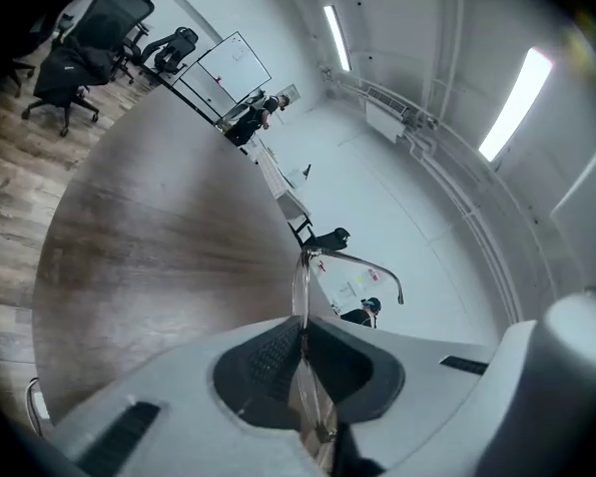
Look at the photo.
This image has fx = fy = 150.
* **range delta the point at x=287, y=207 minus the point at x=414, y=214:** 2.3 feet.
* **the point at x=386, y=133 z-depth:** 7.5 feet.
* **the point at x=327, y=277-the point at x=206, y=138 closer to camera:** The point at x=206, y=138.
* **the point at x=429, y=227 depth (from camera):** 6.5 feet.
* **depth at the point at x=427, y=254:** 6.3 feet.
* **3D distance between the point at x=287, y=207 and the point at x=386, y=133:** 7.8 feet.
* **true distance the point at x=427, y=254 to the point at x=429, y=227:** 1.4 feet.
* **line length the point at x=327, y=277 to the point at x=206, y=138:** 7.1 feet.
